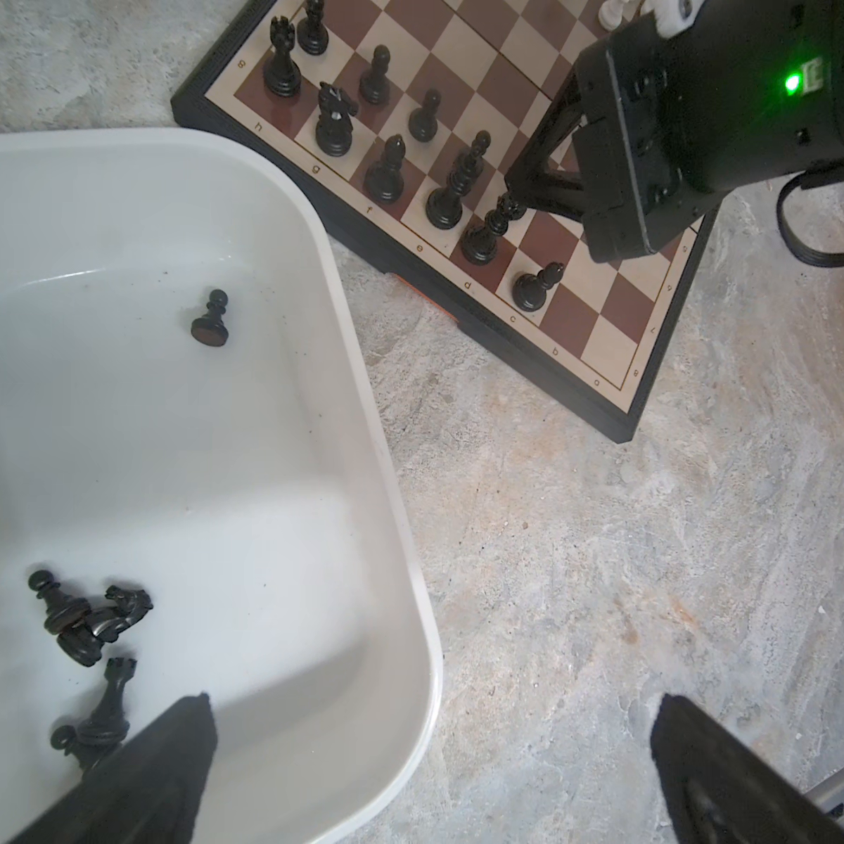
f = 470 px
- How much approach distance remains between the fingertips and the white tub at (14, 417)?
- approx. 125 millimeters
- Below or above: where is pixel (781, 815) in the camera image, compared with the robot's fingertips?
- below
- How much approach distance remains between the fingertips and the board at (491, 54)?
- approx. 285 millimeters
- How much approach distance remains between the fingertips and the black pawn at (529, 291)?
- approx. 206 millimeters
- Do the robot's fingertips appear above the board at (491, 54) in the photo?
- no
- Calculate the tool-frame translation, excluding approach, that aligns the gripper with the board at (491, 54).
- 39 millimeters right / 158 millimeters up
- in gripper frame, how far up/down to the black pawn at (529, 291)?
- 44 millimeters up
